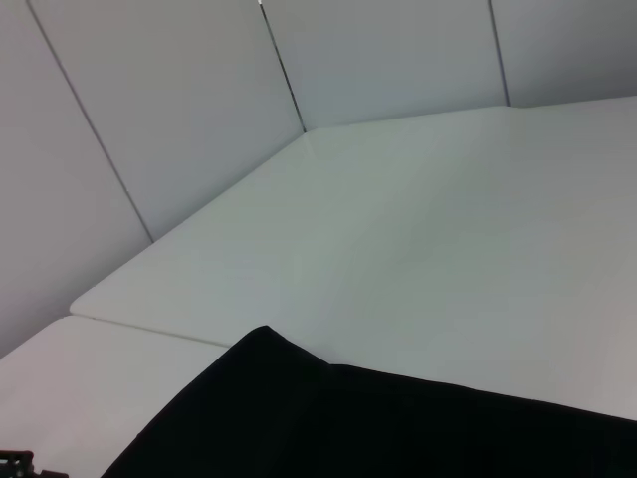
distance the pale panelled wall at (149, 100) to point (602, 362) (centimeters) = 75.8
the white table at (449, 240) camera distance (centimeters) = 63.9
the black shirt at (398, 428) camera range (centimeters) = 42.3
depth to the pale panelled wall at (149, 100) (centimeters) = 94.0
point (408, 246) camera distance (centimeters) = 65.8
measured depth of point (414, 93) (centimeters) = 101.3
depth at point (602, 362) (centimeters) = 42.1
